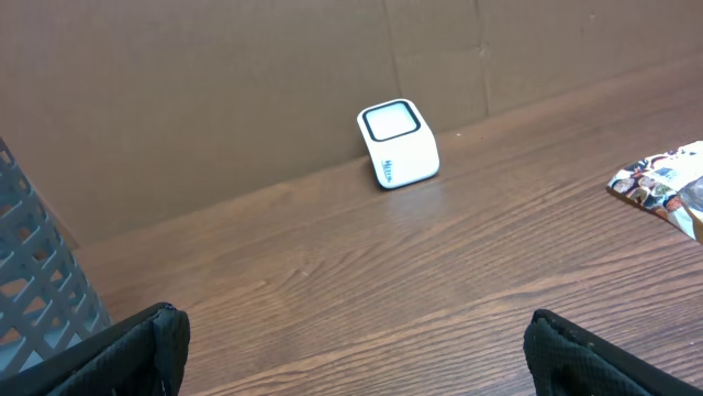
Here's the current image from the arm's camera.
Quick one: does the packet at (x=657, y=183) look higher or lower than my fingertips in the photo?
higher

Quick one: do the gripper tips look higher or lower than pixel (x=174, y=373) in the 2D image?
higher

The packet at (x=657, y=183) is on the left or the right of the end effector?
right

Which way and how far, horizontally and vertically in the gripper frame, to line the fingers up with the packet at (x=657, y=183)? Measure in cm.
right: 28.8 cm, down: 6.1 cm

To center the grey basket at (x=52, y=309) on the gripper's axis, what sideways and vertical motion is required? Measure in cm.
left: 22.6 cm, down: 11.9 cm

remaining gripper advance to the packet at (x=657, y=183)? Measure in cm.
23.7 cm

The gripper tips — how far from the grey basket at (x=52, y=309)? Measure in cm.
28.8 cm

